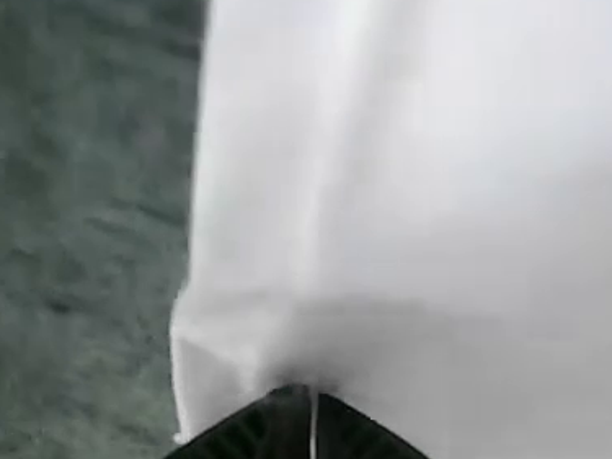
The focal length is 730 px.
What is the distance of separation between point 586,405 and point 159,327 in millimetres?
83

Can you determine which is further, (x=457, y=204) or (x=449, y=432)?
(x=449, y=432)

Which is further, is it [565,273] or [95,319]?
[95,319]

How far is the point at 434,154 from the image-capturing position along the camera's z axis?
10.8 cm

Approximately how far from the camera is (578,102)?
100 mm

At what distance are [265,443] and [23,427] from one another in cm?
8.1

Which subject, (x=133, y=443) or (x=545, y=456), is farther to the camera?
(x=133, y=443)

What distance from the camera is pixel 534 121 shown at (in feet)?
0.338

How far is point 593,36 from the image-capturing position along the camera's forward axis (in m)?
0.095

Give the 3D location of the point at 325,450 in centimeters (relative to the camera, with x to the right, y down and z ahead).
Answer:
(0.3, 3.6, 11.8)

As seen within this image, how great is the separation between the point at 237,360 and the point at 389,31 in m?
0.067

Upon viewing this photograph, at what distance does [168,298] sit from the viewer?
136 mm

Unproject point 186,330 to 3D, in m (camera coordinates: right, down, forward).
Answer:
(-0.022, 0.019, 0.139)

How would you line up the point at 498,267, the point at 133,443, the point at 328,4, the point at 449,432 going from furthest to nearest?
the point at 133,443 → the point at 449,432 → the point at 498,267 → the point at 328,4

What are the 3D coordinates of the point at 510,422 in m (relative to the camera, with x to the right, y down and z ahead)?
(0.040, 0.037, 0.138)

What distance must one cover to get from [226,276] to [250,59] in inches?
1.59

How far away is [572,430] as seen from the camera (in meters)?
0.140

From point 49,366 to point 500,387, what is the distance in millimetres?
91

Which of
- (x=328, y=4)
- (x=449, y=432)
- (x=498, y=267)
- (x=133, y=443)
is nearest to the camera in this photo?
(x=328, y=4)

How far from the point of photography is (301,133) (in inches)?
4.36

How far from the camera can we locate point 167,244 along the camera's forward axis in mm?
128

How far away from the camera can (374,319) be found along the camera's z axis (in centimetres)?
12.7

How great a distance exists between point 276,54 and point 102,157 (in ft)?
0.112
